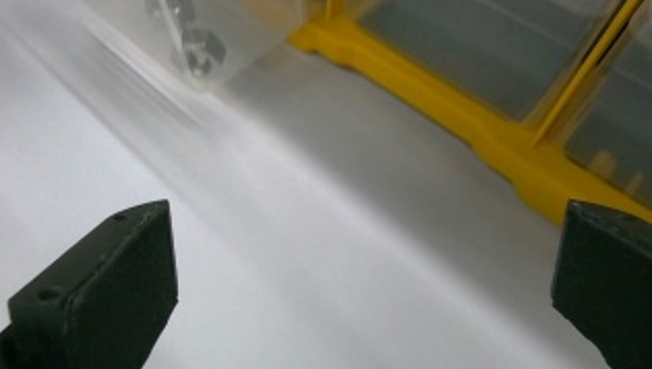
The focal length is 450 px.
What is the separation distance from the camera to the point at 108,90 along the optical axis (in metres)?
0.242

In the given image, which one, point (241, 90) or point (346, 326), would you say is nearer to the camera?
point (346, 326)

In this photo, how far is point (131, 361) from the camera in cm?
7.5

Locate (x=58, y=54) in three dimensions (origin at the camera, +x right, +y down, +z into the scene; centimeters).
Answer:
(-15.3, -7.4, 25.6)

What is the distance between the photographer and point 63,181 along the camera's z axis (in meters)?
0.212

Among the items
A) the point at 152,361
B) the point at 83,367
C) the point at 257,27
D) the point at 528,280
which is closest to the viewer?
the point at 83,367

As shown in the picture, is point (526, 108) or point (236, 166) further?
point (236, 166)

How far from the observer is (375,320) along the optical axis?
0.180m

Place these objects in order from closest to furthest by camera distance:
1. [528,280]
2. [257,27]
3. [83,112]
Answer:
[528,280]
[257,27]
[83,112]

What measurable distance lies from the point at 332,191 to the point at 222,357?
8.6cm

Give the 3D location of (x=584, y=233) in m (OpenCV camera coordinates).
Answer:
(0.049, 0.009, 0.086)

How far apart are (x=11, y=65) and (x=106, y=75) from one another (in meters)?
0.056

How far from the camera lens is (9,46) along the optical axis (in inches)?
10.21

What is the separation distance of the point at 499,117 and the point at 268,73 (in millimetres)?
124

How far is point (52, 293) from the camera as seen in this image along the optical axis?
6.3 centimetres

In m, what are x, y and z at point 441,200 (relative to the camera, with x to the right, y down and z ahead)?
(0.054, 0.007, 0.210)

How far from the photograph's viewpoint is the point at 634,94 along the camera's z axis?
0.159m

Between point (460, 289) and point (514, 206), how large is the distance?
0.166 ft

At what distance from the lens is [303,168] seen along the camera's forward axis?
0.218 meters

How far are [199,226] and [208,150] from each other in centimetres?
4.2

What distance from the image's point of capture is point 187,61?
195 mm

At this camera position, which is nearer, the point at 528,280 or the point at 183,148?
the point at 528,280

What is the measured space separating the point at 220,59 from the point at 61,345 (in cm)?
16.8
